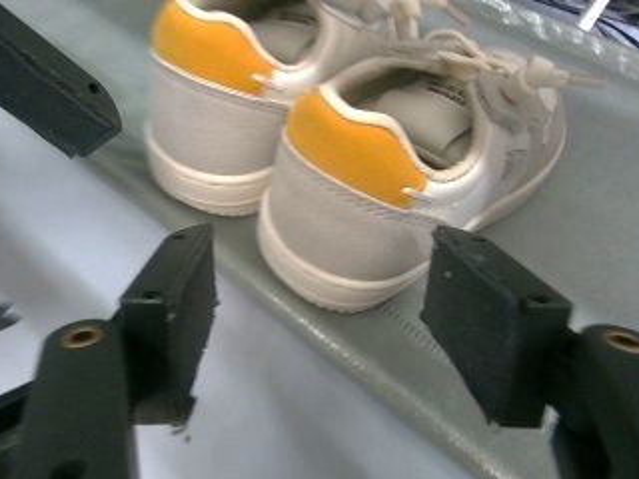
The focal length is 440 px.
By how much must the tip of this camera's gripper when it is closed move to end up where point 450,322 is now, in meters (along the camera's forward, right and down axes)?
(-0.020, 0.029, 0.011)

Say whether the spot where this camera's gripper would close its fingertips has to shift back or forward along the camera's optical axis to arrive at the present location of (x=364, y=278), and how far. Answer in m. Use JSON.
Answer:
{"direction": "forward", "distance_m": 0.022}

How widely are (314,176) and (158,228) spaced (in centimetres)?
7.9

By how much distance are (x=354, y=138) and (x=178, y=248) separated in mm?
52

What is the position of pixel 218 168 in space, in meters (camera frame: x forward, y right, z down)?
(0.147, -0.035, -0.024)

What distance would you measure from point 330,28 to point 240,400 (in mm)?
123

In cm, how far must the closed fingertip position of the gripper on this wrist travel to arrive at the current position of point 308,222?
1.9

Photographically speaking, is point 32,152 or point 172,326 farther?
point 32,152

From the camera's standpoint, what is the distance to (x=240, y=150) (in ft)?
0.47

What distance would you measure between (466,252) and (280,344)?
7.9 cm

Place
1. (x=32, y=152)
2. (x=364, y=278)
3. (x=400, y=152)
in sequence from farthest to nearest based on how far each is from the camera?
(x=32, y=152)
(x=364, y=278)
(x=400, y=152)

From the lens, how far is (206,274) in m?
0.09

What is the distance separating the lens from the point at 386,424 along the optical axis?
0.14 m

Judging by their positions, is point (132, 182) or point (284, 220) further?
point (132, 182)

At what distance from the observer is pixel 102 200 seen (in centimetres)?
17.0

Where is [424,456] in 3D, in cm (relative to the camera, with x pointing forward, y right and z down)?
(13.5, 3.2, 6.6)

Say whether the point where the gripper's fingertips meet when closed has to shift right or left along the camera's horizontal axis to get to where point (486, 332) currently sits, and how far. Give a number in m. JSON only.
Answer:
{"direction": "right", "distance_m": 0.032}

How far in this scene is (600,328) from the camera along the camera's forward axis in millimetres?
73

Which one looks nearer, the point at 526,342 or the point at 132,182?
the point at 526,342

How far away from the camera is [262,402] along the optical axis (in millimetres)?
136

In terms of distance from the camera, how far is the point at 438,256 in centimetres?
9.6

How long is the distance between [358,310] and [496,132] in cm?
7.1

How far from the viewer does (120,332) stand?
6.4cm

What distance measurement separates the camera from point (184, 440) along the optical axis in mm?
126

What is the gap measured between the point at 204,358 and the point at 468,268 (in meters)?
0.09

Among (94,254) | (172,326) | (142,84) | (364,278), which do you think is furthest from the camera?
(142,84)

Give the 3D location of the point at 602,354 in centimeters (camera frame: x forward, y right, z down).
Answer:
(6.7, 4.1, 1.7)
